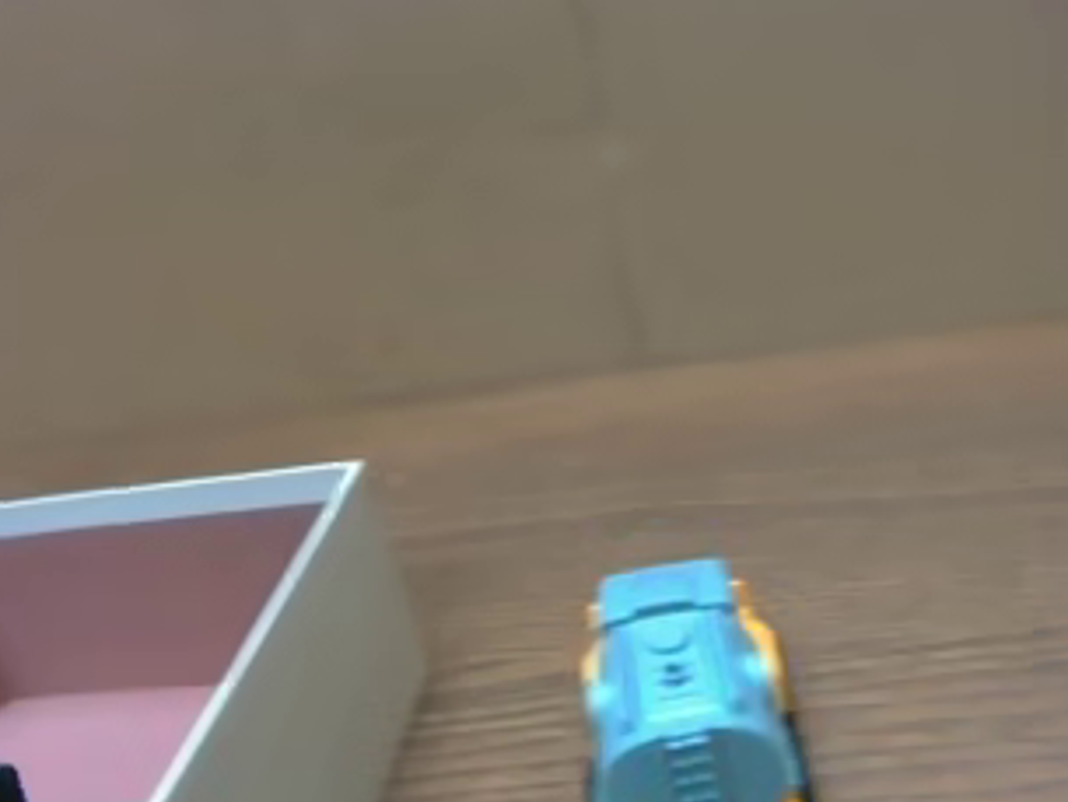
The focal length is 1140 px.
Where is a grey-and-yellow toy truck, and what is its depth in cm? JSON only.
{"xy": [698, 786], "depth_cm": 28.6}
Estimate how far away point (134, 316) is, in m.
0.680
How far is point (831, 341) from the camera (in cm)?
61.2
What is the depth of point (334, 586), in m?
0.360
